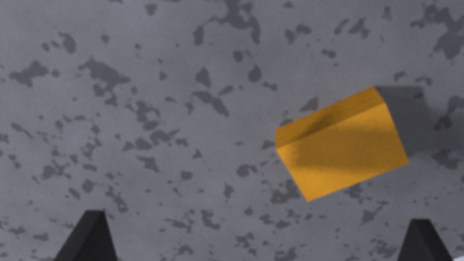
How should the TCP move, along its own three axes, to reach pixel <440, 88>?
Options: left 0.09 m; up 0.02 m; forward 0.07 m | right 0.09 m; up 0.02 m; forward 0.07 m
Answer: right 0.09 m; up 0.02 m; forward 0.07 m
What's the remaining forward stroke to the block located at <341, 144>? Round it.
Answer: 0.06 m
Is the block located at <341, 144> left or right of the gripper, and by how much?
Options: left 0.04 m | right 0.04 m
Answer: right 0.04 m
